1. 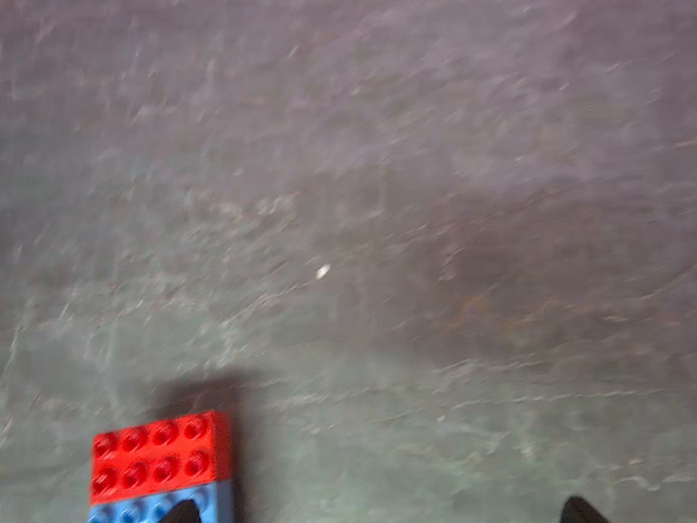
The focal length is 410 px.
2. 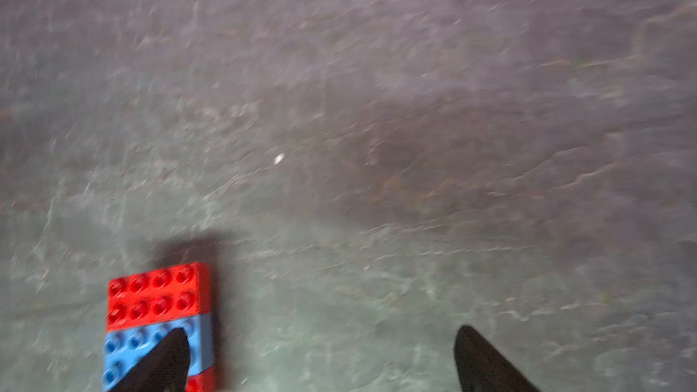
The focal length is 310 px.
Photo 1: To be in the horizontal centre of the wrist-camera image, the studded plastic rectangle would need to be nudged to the right.
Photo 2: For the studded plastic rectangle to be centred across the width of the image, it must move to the right.
